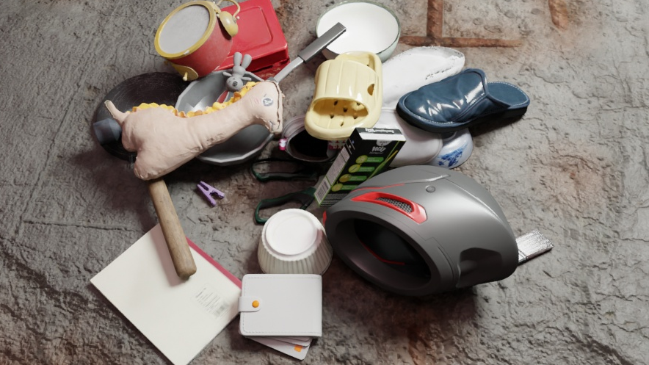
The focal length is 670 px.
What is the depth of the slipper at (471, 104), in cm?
109.1
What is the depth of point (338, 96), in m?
1.01
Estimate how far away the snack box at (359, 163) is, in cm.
100.9
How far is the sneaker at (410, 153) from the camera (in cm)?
105.6
